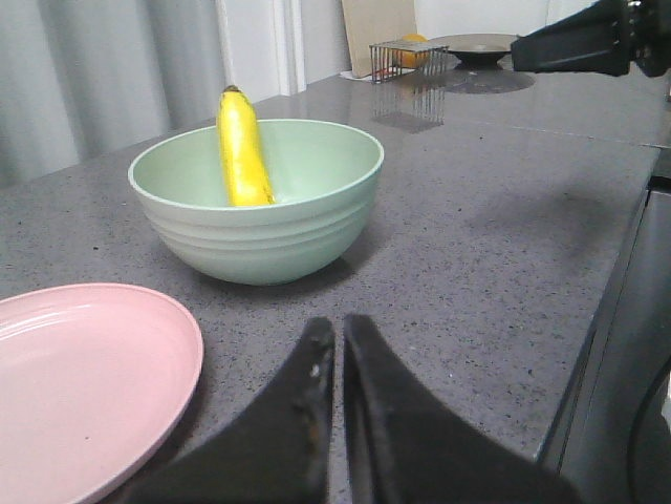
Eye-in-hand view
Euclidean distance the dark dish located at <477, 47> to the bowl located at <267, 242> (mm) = 918
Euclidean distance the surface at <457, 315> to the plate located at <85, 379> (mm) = 249
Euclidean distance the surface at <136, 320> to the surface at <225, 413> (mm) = 103
